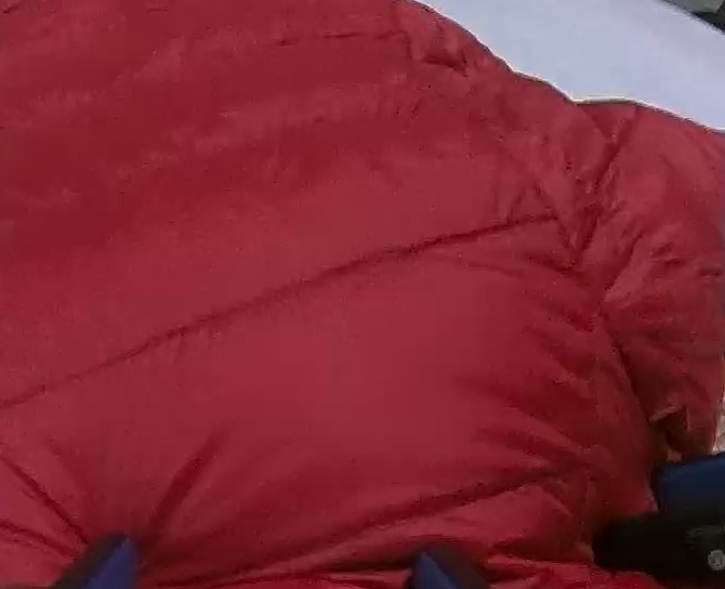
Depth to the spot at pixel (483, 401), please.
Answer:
15.5 centimeters
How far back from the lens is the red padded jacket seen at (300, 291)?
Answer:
15.5 centimeters
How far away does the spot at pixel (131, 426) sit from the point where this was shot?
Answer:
14.0 centimeters
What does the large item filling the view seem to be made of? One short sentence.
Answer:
It seems to be made of a smooth synthetic fabric with soft padding inside.
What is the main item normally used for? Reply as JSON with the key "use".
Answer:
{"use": "keeping the wearer warm"}
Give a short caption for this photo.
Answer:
Red quilted puffer garment up close
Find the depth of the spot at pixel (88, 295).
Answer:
15.4 centimeters
